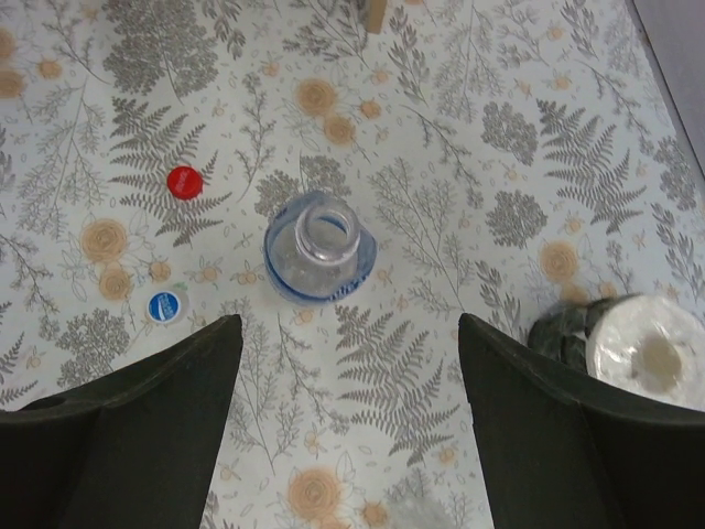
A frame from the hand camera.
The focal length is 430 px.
(1) Which way, up or down in the image, would the red bottle cap at (184, 182) have to slide to end up at the blue label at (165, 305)?
Solution: Down
(2) gripper needs to line up with the blue label — move left or right?
Solution: Left
(3) Could you check whether the gripper is right or left of the red bottle cap at (184, 182) in this image?
Solution: Right
